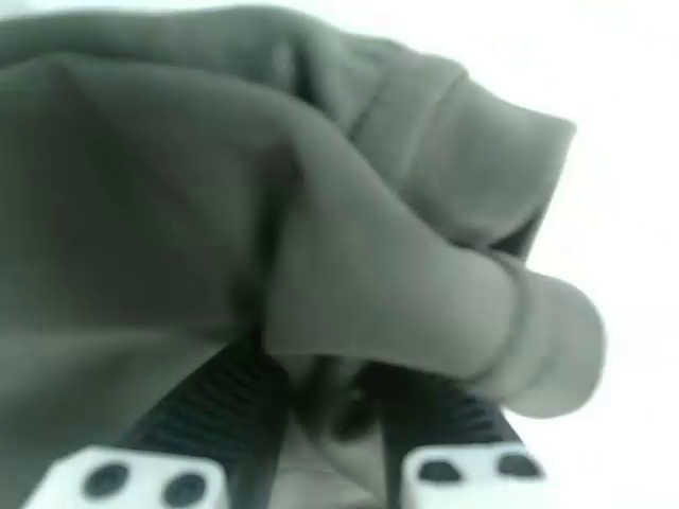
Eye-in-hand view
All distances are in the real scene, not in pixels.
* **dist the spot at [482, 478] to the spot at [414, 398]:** 3 cm
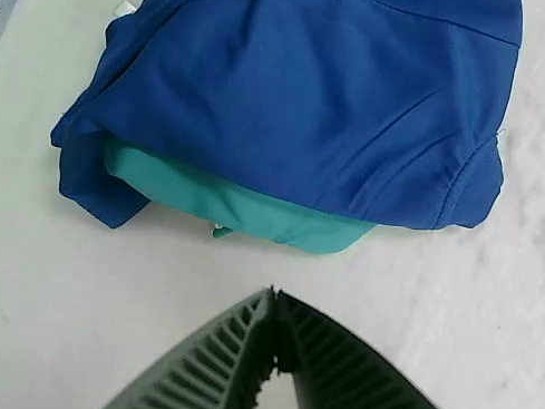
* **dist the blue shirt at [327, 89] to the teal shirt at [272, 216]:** 7 cm
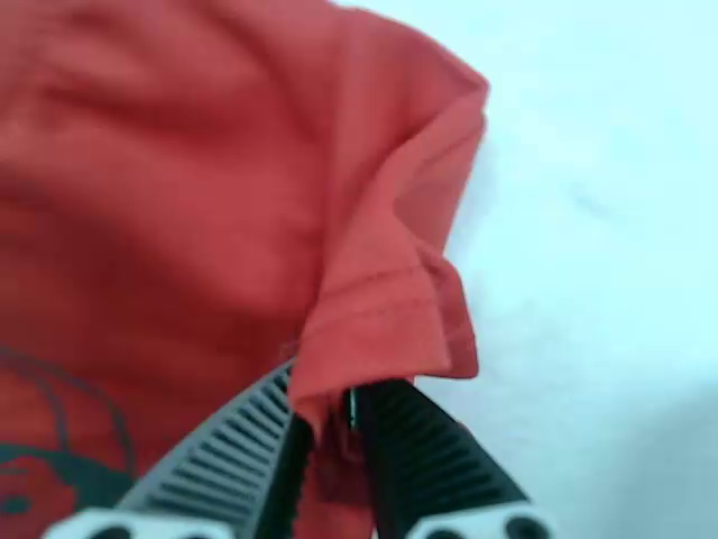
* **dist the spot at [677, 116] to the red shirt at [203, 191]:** 12 cm
